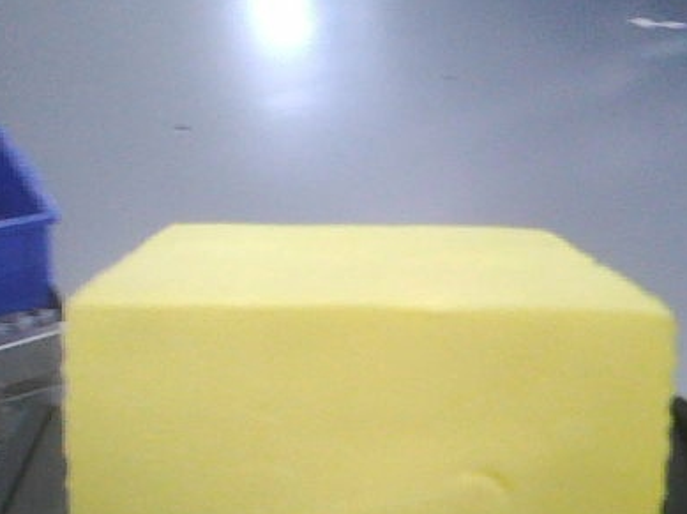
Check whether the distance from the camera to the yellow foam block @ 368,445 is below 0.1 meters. Yes.
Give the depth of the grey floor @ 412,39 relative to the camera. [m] Approximately 2.71 meters.
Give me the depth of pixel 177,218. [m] Approximately 1.98 meters.
